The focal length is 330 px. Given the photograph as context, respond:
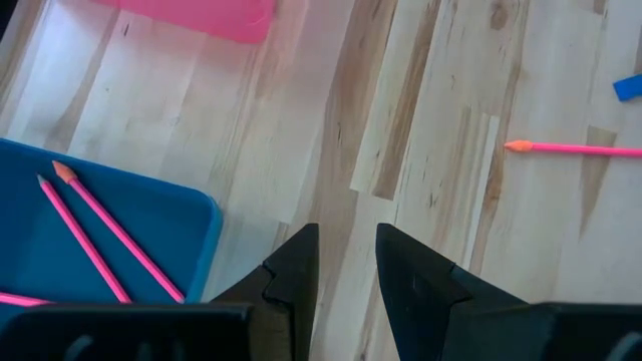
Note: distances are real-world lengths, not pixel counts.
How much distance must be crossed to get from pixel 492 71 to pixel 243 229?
30.1 centimetres

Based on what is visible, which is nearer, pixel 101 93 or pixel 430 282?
pixel 430 282

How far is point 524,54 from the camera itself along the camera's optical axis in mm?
342

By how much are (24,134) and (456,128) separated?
1.377 feet

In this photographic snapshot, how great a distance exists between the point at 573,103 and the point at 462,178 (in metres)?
0.148

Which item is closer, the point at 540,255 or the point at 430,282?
the point at 430,282

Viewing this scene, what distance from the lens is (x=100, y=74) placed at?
12.41 inches

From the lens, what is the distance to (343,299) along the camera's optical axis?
0.305m

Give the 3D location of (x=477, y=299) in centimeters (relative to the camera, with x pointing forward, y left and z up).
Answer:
(6.1, -2.9, -2.2)

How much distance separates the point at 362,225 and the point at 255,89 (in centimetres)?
17.0

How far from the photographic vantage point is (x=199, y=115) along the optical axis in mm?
316

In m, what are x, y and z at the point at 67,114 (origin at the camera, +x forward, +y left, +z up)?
(0.309, 0.246, 0.066)

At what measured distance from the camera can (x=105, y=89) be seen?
314 millimetres

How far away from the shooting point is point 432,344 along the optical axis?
6.7cm

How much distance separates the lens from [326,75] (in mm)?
328

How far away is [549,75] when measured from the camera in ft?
1.119

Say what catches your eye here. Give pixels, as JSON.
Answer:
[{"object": "small blue block", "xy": [629, 87]}]

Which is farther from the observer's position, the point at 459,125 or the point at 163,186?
the point at 459,125
